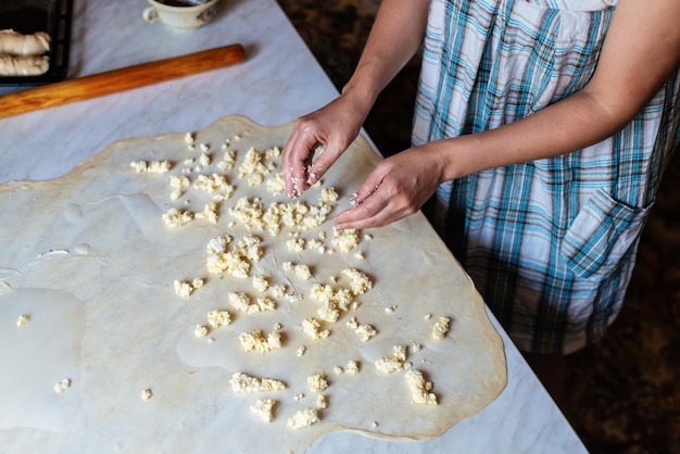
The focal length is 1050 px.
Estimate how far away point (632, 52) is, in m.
1.28
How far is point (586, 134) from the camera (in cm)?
137.8
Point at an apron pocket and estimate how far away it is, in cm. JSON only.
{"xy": [601, 235], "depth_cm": 152.4}
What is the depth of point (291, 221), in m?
1.45
